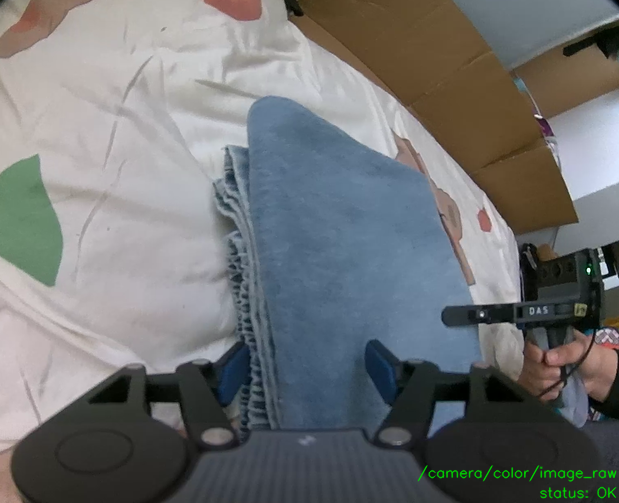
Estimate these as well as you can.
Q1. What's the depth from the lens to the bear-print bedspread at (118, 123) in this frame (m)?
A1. About 0.161 m

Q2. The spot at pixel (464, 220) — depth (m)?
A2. About 0.480 m

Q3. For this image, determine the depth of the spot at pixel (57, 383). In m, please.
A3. About 0.107 m

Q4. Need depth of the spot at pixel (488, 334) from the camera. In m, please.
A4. About 0.422 m

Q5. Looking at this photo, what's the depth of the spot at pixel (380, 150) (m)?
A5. About 0.358 m

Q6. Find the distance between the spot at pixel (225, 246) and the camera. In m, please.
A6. About 0.197 m

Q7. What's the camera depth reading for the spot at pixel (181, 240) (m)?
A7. About 0.178 m

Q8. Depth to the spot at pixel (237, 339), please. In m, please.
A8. About 0.185 m

